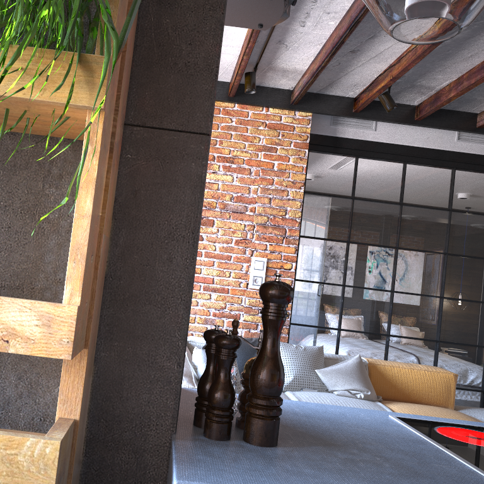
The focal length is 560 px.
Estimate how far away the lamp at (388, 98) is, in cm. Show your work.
Opposite edges: (383, 92), (394, 108)
Actual span ~ 14.4 cm
Span in pixels = sqrt((394 - 383)**2 + (108 - 92)**2) = 19 px
Depth = focal length * actual span / span in pixels = 560 * 14.4 / 19 = 424.4 cm
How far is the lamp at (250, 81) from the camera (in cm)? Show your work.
Opposite edges: (250, 71), (250, 94)
Actual span ~ 16.8 cm
Span in pixels = 94 - 71 = 23 px
Depth = focal length * actual span / span in pixels = 560 * 16.8 / 23 = 409.0 cm
